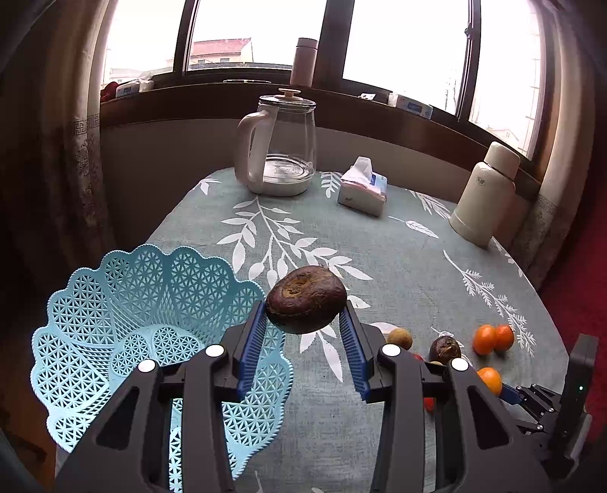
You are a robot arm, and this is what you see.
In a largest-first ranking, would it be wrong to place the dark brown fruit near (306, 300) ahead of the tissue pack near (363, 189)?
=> yes
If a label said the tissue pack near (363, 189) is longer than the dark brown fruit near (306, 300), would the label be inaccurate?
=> no
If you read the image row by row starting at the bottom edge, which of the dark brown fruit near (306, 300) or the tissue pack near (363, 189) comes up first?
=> the dark brown fruit
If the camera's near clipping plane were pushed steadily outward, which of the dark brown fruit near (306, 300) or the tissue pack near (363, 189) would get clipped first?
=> the dark brown fruit
